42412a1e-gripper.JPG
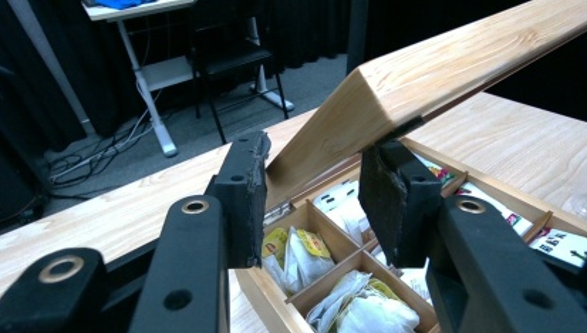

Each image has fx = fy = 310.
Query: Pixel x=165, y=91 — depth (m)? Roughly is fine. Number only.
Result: 2.1
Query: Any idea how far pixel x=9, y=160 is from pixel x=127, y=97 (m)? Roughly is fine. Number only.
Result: 0.9
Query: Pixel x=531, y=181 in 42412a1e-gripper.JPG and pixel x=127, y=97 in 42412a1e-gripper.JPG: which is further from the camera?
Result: pixel x=127, y=97 in 42412a1e-gripper.JPG
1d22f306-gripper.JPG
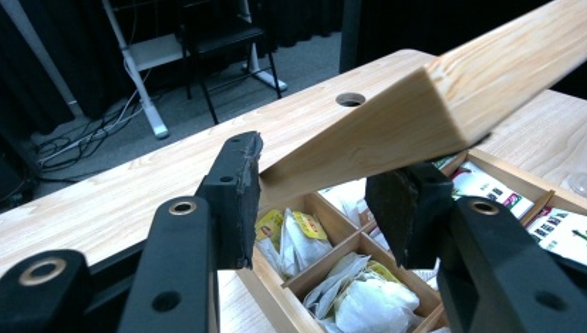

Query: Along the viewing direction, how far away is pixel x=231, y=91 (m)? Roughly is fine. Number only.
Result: 2.1
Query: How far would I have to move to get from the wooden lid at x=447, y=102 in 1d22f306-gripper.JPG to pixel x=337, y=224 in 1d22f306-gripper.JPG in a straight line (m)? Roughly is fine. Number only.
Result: 0.2
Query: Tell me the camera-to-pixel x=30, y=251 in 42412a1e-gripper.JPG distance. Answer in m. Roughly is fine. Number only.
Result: 0.4
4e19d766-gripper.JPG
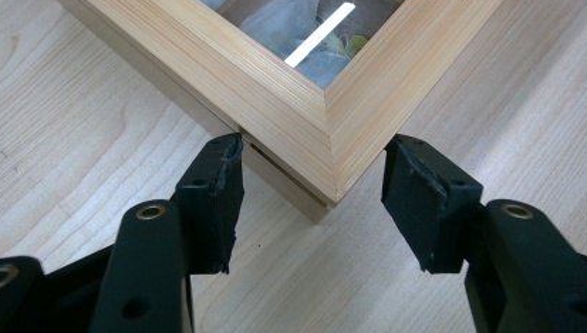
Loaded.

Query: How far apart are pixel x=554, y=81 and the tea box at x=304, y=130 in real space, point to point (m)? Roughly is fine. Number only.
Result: 0.2
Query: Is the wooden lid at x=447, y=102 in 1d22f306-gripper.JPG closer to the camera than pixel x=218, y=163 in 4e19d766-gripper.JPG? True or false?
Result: true
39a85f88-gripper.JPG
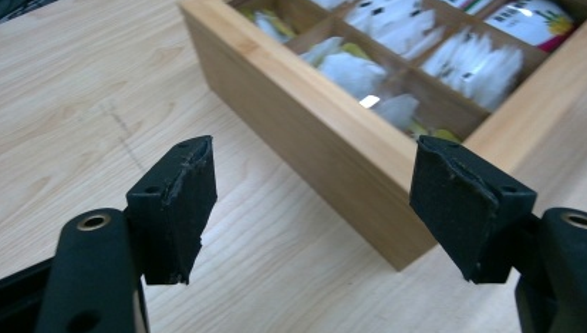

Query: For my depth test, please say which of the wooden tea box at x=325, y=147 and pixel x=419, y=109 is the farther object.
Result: pixel x=419, y=109
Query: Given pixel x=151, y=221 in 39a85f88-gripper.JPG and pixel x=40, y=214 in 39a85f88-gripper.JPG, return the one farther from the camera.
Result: pixel x=40, y=214 in 39a85f88-gripper.JPG
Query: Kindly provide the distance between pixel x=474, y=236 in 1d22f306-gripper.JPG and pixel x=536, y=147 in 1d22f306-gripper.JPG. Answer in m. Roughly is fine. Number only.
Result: 0.4
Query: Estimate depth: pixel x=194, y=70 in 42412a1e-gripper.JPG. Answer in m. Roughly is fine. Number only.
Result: 1.7
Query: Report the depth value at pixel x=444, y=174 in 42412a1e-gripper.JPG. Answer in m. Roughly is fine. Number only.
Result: 0.3
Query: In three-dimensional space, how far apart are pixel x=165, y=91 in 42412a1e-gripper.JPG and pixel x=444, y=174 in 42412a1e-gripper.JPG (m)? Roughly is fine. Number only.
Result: 2.1
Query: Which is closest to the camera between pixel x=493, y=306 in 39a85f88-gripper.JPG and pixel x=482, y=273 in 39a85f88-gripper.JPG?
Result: pixel x=482, y=273 in 39a85f88-gripper.JPG
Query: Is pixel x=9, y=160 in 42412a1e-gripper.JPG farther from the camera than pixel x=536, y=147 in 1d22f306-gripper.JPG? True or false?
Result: true
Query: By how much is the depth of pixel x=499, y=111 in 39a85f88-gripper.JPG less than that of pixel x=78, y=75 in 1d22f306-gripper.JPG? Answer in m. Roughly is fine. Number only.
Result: 1.6
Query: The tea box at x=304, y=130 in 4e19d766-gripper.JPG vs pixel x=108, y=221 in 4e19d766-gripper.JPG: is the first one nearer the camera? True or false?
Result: true
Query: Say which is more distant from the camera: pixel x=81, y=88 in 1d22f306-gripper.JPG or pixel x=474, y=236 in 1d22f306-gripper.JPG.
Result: pixel x=81, y=88 in 1d22f306-gripper.JPG
